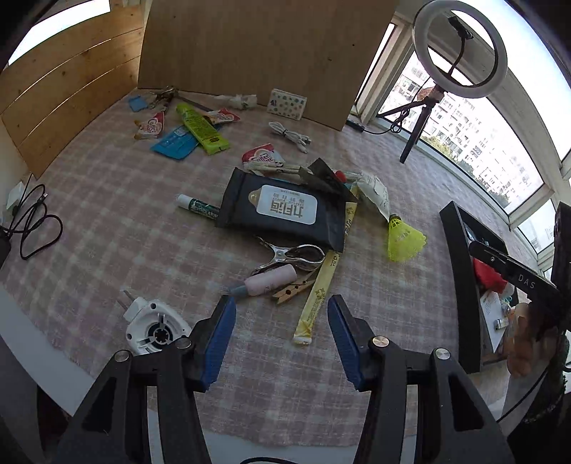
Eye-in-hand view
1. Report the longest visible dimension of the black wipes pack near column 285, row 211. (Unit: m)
0.146 meters
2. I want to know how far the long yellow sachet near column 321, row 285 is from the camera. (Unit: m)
0.235 meters
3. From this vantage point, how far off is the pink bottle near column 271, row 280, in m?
0.219 meters
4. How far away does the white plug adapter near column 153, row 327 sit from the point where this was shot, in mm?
146 millimeters
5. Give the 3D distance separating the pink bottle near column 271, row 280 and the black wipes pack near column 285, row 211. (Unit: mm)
79 millimeters
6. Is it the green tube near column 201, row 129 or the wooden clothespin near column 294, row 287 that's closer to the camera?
The wooden clothespin
